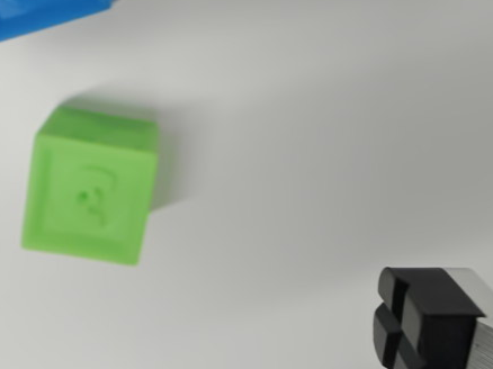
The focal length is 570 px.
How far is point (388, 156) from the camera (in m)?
0.301
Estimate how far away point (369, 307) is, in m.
0.325
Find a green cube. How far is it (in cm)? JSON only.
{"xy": [92, 177], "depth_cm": 25.0}
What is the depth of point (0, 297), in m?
0.323
